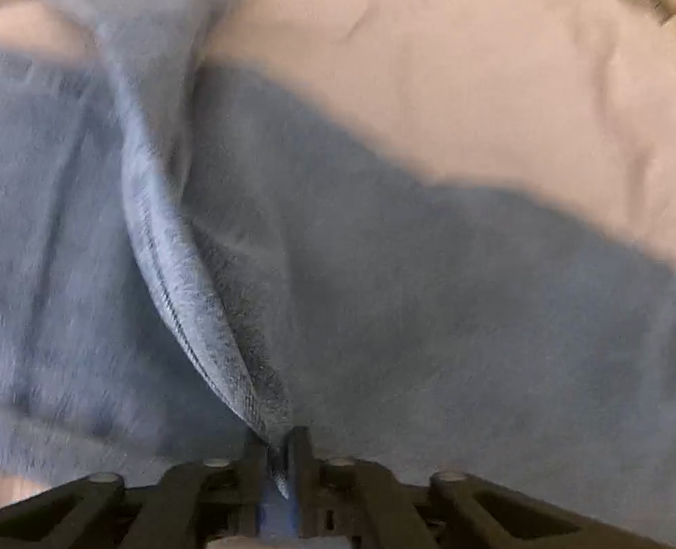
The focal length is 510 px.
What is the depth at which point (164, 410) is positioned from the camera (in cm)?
15.1

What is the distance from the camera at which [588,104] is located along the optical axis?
510 millimetres

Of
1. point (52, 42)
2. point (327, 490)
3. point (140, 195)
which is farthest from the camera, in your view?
point (52, 42)

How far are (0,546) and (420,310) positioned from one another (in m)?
0.18

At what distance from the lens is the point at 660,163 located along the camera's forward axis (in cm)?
50.1

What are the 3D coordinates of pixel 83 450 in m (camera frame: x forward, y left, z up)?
(0.135, 0.078, -0.053)

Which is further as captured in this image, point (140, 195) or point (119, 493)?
point (140, 195)

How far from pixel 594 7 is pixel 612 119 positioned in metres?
0.33

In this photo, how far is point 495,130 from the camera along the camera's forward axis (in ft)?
1.23

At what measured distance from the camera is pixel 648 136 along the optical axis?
1.707 ft

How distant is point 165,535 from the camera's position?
2.57 inches

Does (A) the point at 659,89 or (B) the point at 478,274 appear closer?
(B) the point at 478,274

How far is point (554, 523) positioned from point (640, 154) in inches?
22.05

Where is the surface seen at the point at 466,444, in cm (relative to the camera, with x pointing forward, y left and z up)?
(19.6, -5.4, -6.9)

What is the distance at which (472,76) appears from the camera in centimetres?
40.4

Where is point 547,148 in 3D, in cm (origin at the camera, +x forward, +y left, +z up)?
(40.6, -18.2, 11.0)

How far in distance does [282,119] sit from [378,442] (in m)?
0.15

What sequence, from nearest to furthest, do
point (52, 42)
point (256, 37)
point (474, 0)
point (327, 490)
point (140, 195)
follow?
point (327, 490) < point (140, 195) < point (52, 42) < point (256, 37) < point (474, 0)

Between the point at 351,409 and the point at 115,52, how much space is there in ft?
0.59

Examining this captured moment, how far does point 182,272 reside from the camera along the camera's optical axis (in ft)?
0.49

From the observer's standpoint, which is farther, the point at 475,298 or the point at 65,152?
the point at 475,298

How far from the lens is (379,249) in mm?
220

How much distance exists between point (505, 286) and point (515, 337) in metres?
0.03
